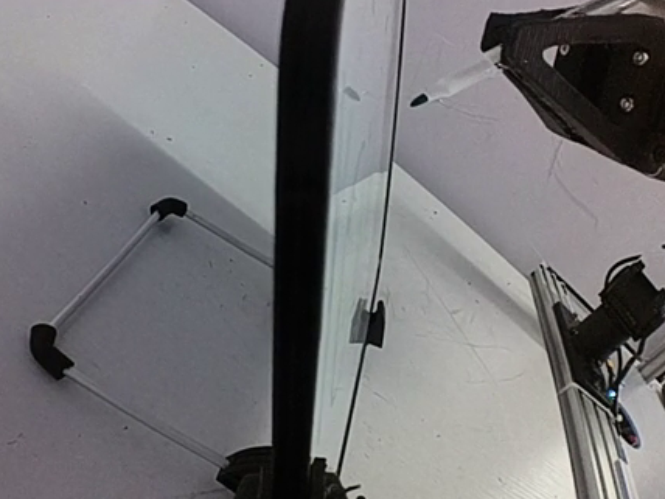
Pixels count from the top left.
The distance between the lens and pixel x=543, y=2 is 659 millimetres.
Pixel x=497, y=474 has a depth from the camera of 355 millimetres.
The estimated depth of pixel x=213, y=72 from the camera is 574 millimetres.
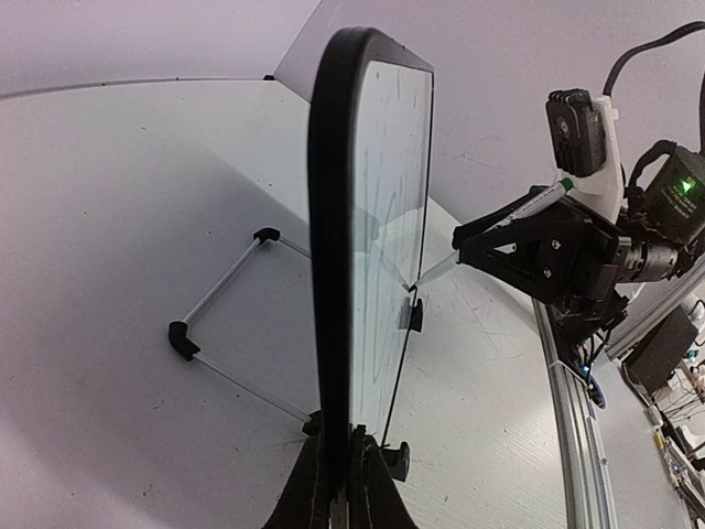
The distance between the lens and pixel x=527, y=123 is 657 millimetres.
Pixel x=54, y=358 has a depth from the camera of 152 millimetres.
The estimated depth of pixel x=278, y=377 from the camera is 237 millimetres.
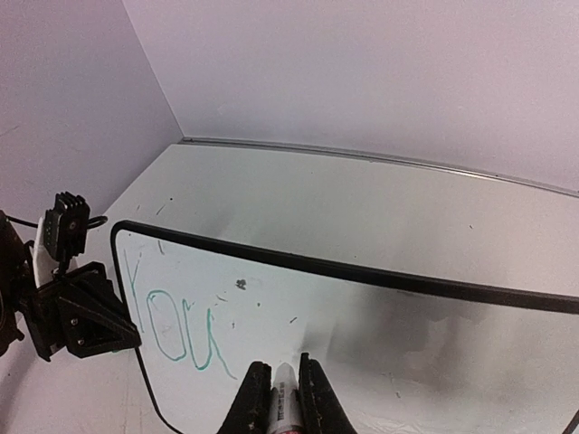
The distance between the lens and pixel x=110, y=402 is 290 millimetres.
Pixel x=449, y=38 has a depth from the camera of 312 millimetres.
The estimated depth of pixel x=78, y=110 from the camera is 494 millimetres.
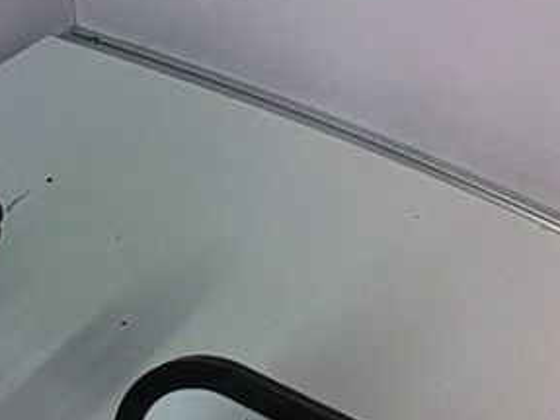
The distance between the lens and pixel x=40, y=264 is 397 millimetres.
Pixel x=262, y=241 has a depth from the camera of 427 millimetres.
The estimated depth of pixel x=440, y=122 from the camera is 511 millimetres.
